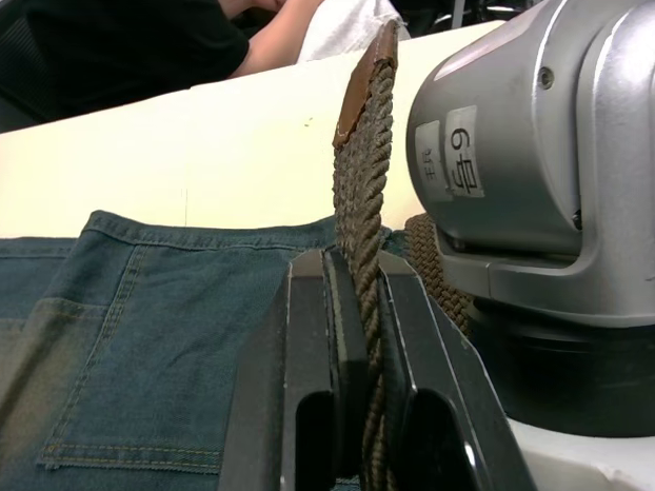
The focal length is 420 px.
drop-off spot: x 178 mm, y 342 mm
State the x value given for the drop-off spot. The x value for the drop-off spot is 178 mm.
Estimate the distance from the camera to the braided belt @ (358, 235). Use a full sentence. In this image, the depth of the braided belt @ (358, 235) is roughly 7.7 centimetres.
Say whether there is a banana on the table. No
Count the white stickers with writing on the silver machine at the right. Two
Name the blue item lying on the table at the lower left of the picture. A denim garment
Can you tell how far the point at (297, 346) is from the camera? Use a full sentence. The estimated depth of the point at (297, 346) from the camera is 6.1 centimetres.
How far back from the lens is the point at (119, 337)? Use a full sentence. The z-distance from the camera to the point at (119, 337) is 27.1 centimetres.
